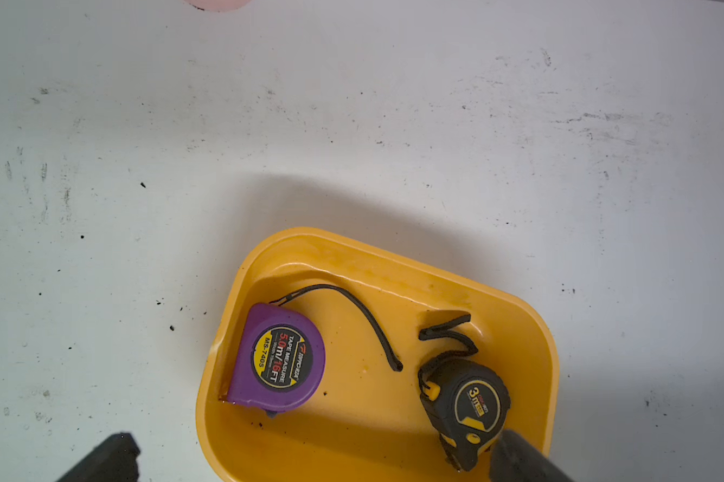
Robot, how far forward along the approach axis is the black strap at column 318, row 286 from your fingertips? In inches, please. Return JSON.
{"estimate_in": 7.6}
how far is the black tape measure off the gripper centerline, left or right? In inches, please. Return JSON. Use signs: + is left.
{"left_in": -4.7}
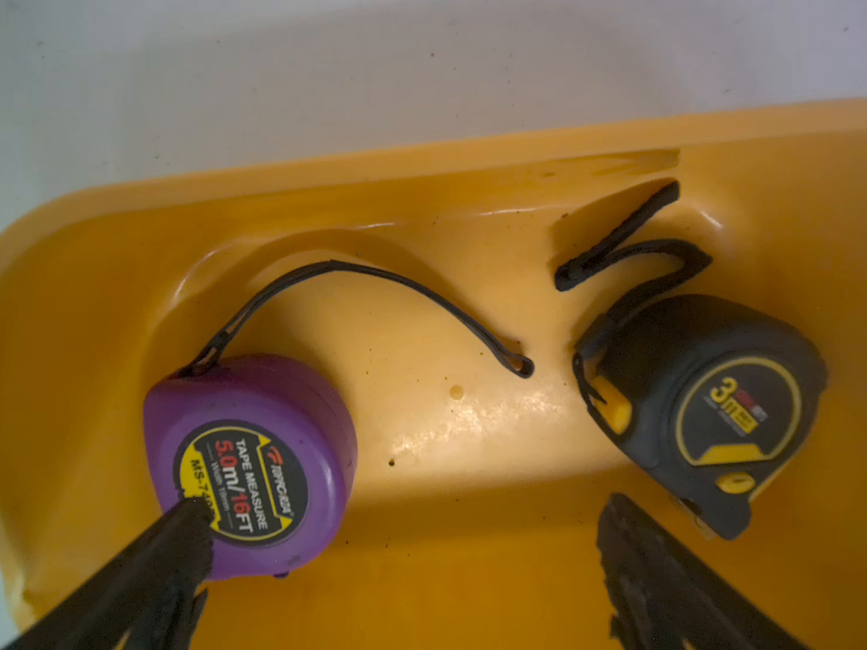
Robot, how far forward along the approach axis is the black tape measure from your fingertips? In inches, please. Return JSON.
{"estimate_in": 1.4}
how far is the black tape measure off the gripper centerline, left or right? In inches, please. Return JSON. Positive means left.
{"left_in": -3.6}
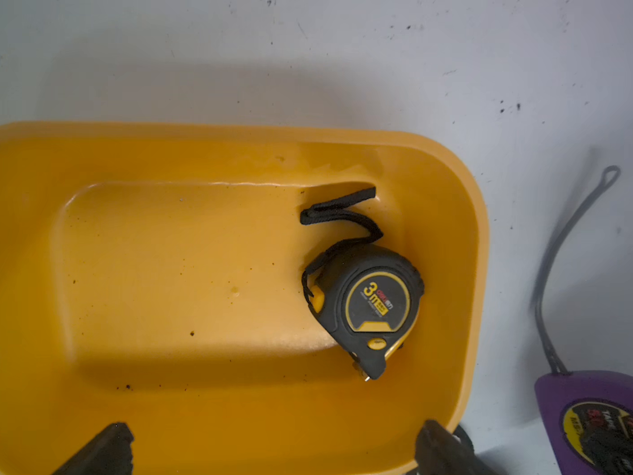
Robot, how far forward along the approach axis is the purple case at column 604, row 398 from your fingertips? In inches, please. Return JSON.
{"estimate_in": 2.9}
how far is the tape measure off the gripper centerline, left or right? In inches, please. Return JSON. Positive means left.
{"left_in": -2.0}
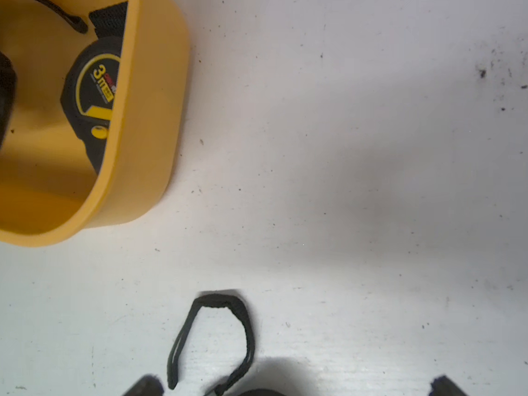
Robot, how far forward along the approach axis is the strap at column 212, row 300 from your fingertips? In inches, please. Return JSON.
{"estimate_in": 3.5}
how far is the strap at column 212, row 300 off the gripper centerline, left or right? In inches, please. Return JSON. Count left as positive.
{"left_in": 1.9}
